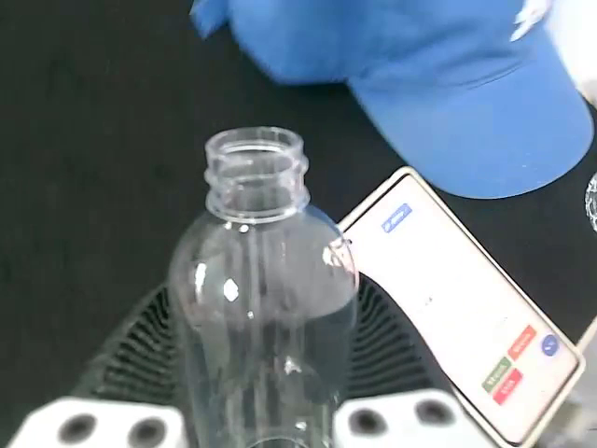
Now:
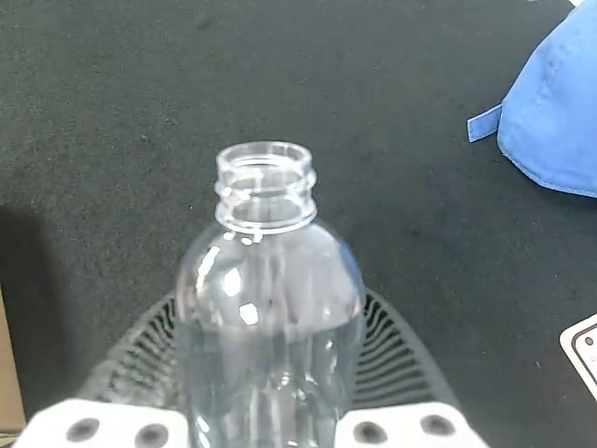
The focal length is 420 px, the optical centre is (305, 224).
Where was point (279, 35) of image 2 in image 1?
out of view
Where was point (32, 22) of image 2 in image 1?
out of view
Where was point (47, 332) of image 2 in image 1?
out of view
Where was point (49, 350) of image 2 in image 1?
out of view
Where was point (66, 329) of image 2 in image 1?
out of view
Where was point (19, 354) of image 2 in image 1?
out of view
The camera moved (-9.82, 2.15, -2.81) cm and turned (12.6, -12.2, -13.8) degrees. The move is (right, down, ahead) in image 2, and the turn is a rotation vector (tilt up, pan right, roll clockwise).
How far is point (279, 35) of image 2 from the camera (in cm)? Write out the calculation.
Same point in image 1: out of view, so can't triangulate
Depth by eye ≈ 33.4 cm
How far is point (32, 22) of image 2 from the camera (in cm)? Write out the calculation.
Same point in image 1: out of view, so can't triangulate
Depth by eye ≈ 33.9 cm
